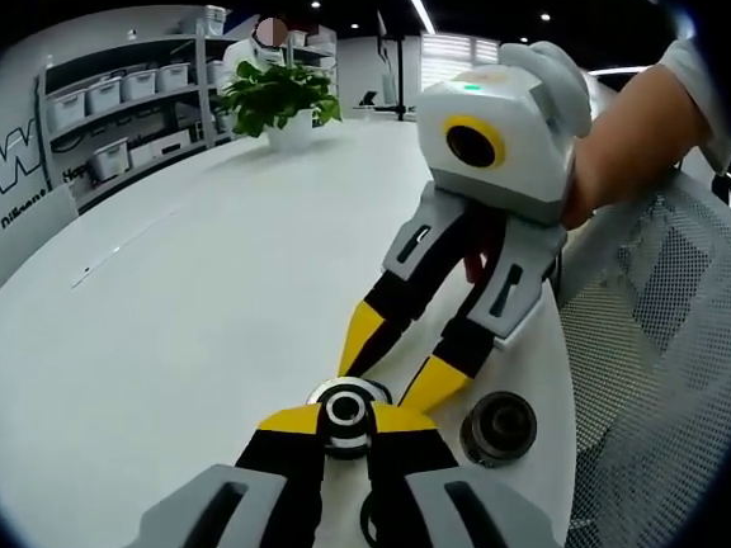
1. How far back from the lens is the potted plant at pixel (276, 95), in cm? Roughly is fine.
58 centimeters
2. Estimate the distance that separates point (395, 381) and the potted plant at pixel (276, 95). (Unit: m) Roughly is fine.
0.74 meters
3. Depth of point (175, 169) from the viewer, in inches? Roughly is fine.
29 inches
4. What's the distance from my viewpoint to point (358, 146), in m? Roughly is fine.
0.73 meters
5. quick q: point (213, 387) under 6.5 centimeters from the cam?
nope
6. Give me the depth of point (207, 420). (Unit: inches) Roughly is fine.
5 inches
